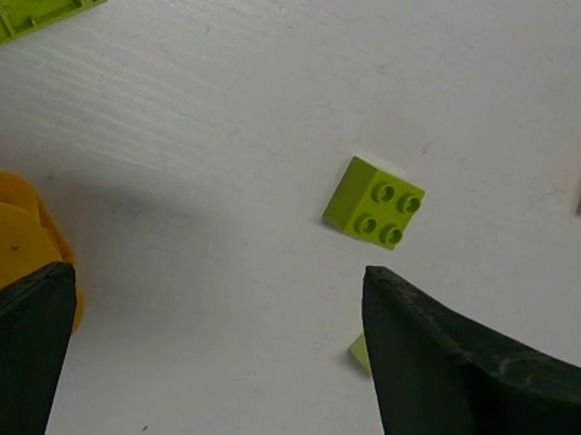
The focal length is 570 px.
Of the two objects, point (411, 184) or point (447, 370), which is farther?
point (411, 184)

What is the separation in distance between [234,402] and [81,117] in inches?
6.53

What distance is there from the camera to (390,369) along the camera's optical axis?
0.123m

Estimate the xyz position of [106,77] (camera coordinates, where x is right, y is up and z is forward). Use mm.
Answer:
(-67, 51, 200)

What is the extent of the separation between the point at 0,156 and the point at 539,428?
7.50 inches

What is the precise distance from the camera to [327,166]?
0.258 meters

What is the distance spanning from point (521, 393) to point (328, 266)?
212 millimetres

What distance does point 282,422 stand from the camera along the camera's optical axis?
0.311 metres

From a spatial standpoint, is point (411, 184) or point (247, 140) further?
point (411, 184)

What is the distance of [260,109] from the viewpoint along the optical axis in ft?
0.761

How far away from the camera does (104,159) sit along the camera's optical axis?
212 millimetres

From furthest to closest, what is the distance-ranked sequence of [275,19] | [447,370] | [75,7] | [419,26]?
[419,26], [275,19], [75,7], [447,370]

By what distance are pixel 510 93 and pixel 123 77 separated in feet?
0.618

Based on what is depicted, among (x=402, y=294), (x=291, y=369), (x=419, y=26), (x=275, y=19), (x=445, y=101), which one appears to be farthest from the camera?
(x=291, y=369)

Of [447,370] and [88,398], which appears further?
[88,398]

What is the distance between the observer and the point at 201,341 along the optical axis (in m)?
0.266

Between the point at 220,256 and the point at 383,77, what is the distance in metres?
0.106

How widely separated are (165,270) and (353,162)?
0.097 metres

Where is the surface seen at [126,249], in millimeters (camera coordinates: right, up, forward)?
(-68, -13, 230)

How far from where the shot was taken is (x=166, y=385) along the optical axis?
26.8cm

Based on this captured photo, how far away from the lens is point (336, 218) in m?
0.260

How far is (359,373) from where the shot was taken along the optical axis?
0.321m

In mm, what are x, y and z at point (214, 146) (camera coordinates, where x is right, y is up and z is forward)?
(-31, 29, 230)
